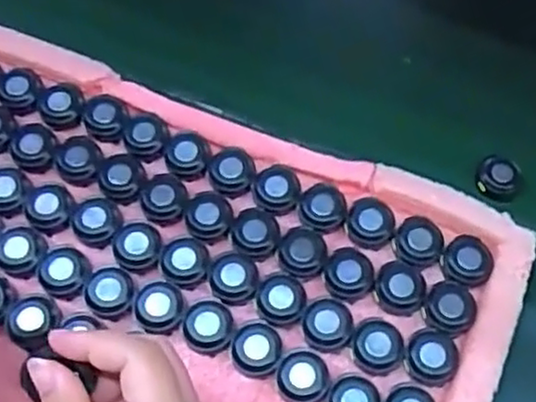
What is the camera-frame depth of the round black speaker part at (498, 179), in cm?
46.7
